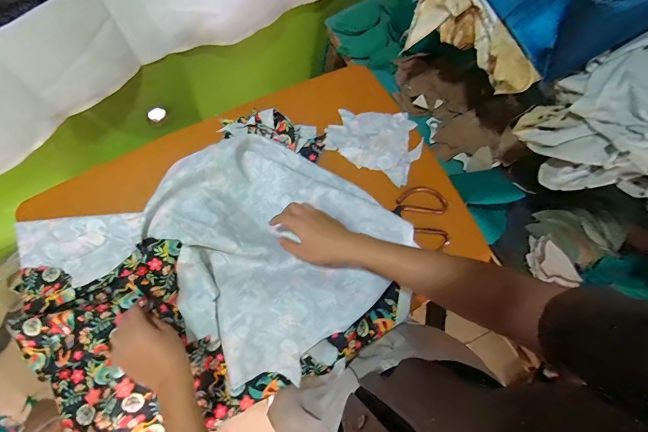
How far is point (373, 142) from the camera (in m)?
0.631
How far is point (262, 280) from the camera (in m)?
0.492
